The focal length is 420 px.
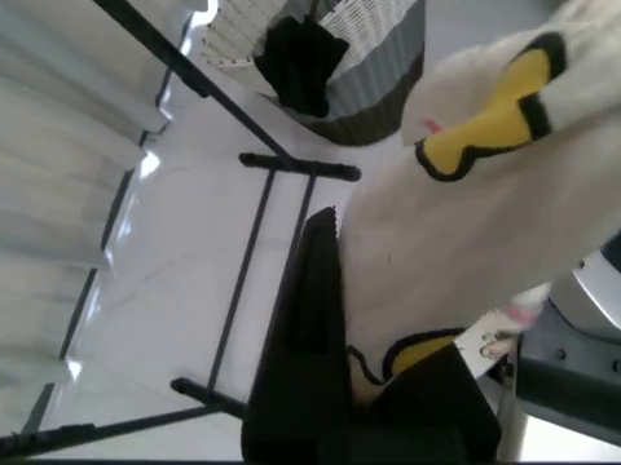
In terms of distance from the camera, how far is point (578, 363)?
0.270 meters

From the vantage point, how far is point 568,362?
10.71 inches

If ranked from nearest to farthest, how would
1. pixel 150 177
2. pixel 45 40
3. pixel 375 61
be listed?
pixel 375 61
pixel 45 40
pixel 150 177

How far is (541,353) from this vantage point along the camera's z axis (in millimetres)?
280

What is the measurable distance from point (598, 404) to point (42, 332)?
5.160 feet

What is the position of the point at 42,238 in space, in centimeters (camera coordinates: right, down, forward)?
(-84.9, 1.9, 130.7)

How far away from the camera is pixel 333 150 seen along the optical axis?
1.239m

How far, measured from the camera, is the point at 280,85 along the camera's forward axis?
0.808 metres

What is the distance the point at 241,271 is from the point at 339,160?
44.1 cm

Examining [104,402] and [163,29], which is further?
[163,29]

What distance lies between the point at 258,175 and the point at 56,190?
2.176 ft

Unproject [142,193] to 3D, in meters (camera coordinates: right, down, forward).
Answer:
(-0.605, -0.142, 1.504)

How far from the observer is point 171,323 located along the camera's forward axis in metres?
1.313

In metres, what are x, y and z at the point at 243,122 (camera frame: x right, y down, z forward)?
(-0.157, -0.261, 0.989)

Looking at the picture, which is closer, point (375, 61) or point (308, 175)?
point (375, 61)

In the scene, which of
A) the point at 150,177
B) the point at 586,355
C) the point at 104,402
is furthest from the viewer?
the point at 150,177

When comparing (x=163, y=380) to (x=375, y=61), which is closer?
(x=375, y=61)

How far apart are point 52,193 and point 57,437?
0.904 meters

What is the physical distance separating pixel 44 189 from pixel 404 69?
114.5 cm

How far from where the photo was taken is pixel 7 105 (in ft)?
3.845

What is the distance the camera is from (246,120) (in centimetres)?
99.1

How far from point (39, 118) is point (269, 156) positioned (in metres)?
0.703

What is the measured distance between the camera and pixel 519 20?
1124 mm
